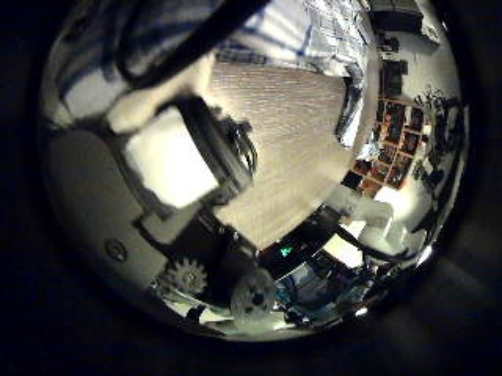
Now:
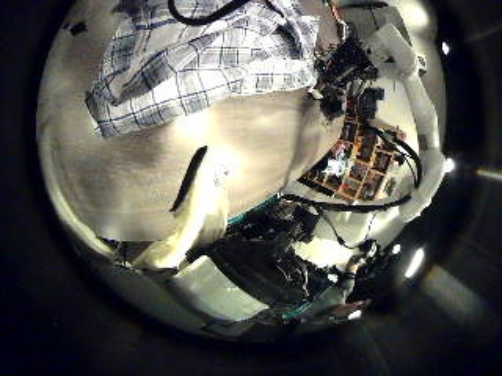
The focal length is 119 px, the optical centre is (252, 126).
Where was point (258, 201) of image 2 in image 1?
[292, 228]
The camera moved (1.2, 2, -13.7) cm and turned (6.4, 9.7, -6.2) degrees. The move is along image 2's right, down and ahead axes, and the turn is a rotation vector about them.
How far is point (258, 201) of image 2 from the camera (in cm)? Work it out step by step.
Match in image 1: (292, 228)
Lens distortion: too large to triangulate
Depth by eye ~ 30.8 cm
